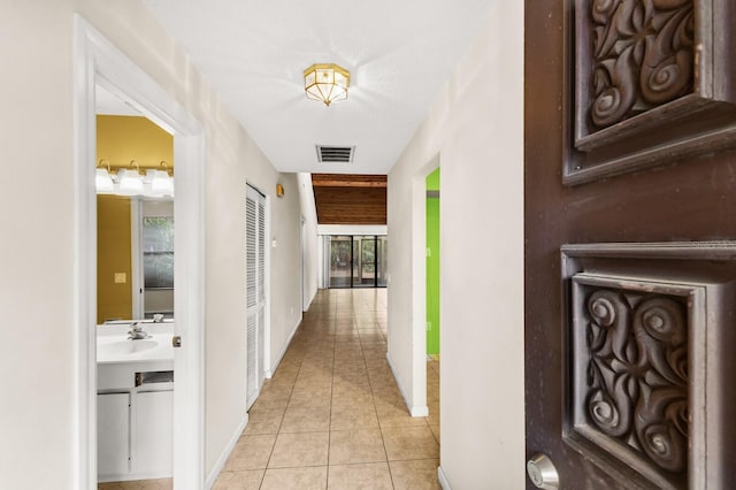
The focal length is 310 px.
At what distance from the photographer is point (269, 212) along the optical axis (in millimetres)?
3590

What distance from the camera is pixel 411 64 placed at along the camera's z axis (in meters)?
1.62

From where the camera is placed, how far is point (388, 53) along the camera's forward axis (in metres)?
1.53

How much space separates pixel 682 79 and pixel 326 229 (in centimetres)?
1089

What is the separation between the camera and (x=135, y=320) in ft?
8.14

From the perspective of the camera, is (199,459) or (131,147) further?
(131,147)

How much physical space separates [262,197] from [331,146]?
3.35ft

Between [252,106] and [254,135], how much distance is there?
1.91ft

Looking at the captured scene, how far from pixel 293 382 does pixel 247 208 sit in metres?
1.92

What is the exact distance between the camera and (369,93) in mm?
1935

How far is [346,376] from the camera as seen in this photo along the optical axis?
11.5 feet

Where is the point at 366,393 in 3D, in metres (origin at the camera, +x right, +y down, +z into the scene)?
(-0.02, 1.49, 3.07)

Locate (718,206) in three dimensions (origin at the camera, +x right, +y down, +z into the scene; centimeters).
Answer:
(41, -5, 36)

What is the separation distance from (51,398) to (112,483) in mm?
1648

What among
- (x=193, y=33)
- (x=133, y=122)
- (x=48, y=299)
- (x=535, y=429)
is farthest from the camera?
(x=133, y=122)

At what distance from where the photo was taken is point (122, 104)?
225 centimetres

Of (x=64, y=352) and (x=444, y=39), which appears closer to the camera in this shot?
(x=64, y=352)

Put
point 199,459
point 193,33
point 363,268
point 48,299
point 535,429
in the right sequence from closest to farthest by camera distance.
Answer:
point 535,429 < point 48,299 < point 193,33 < point 199,459 < point 363,268

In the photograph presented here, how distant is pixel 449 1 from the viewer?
1206mm

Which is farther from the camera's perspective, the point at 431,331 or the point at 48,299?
the point at 431,331

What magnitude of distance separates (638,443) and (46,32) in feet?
5.24

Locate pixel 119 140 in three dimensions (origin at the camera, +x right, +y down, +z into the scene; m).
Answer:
(-1.99, -0.83, 2.46)

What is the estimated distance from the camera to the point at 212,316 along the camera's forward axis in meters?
1.93
